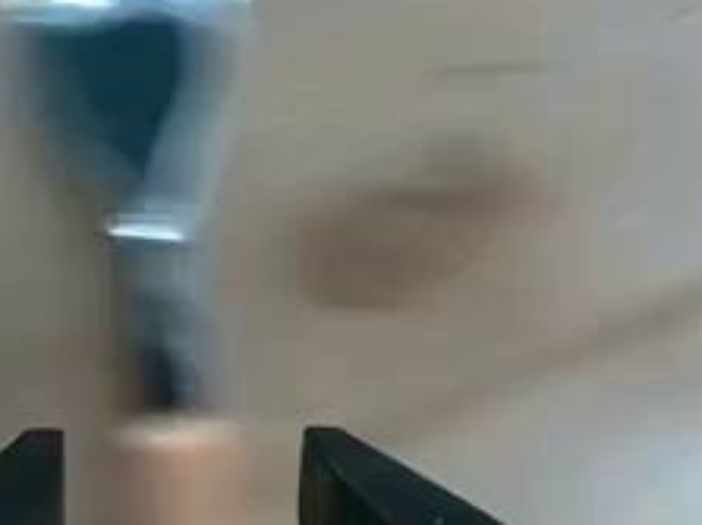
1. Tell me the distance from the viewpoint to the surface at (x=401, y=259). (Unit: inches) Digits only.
5.8
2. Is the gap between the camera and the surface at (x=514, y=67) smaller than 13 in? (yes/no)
yes
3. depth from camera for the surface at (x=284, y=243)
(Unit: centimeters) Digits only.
13.4
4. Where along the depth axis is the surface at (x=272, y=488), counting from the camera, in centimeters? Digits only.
14.3
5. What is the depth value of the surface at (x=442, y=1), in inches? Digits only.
5.5
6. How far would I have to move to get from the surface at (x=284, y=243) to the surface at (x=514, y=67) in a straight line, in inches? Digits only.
1.7
